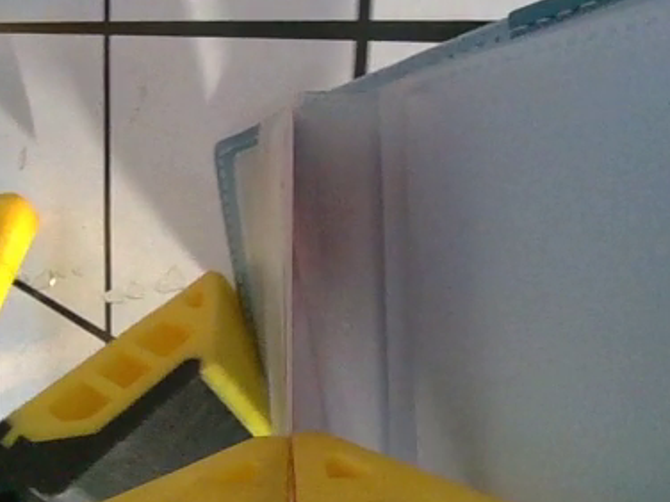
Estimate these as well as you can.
Input: From where the camera stands, is the spot at (x=255, y=264) or the open card holder at (x=596, y=241) closer?
Output: the open card holder at (x=596, y=241)
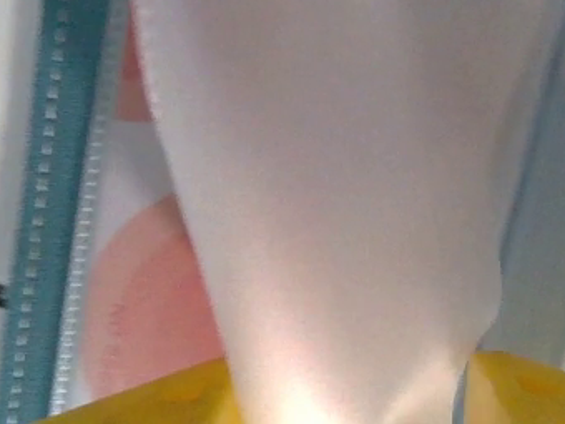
Input: From where the camera stands, is the spot at (x=58, y=396) or the spot at (x=336, y=351) closer?
Output: the spot at (x=336, y=351)
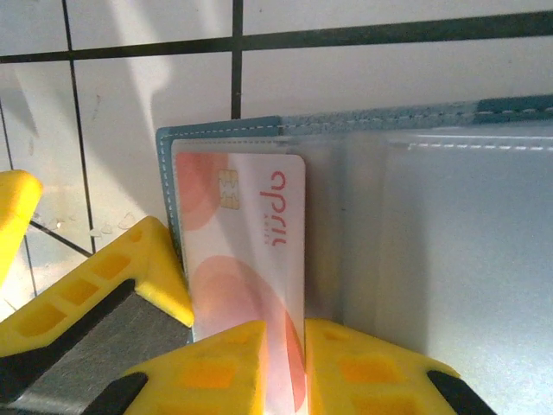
Input: From where the camera stands, is the card holder at (x=432, y=225) or the spot at (x=32, y=268) closer?
Output: the card holder at (x=432, y=225)
